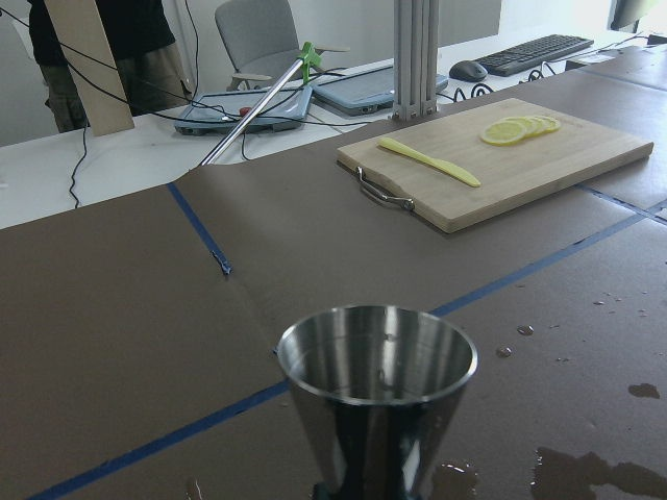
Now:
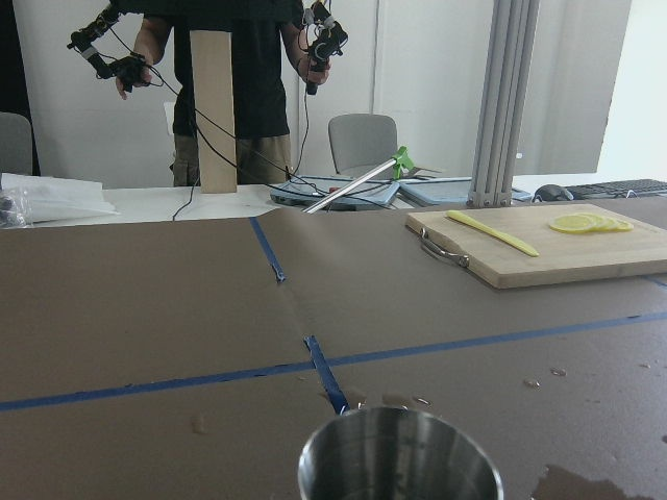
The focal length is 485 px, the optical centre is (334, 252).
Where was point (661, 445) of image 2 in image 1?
[629, 398]
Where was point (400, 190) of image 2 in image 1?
[314, 94]
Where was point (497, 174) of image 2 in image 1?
[420, 79]
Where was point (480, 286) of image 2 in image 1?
[431, 233]
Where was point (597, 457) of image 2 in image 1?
[578, 429]
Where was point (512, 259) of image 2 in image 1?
[456, 196]
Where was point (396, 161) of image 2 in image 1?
[303, 61]
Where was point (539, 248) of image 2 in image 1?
[478, 174]
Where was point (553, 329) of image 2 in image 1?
[510, 276]
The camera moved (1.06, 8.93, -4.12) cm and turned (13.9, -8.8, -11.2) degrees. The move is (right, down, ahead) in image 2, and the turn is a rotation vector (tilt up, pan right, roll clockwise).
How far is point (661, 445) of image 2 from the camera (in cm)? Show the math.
Match in image 1: (629, 398)
Lens distortion: small
Without the rotation = (629, 398) rotated by (-13.9, 8.8, 11.2) degrees = (737, 650)
Shift in y = 650 - 445 = 205 px
Pixels from centre = 650 - 252 = 398 px
Depth = (focal length · move down - pixels from centre · move ahead) / shift = (485 · 8.93 - 398 · (-4.12)) / 205 = (4331.05 - (-1639.76)) / 205 = 5970.81 / 205 = 29.1 cm
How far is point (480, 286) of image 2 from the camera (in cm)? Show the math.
Match in image 1: (431, 233)
Lens distortion: small
Without the rotation = (431, 233) rotated by (-13.9, 8.8, 11.2) degrees = (505, 382)
Shift in y = 382 - 286 = 96 px
Pixels from centre = 382 - 252 = 130 px
Depth = (focal length · move down - pixels from centre · move ahead) / shift = (485 · 8.93 - 130 · (-4.12)) / 96 = (4331.05 - (-535.6)) / 96 = 4866.65 / 96 = 50.7 cm
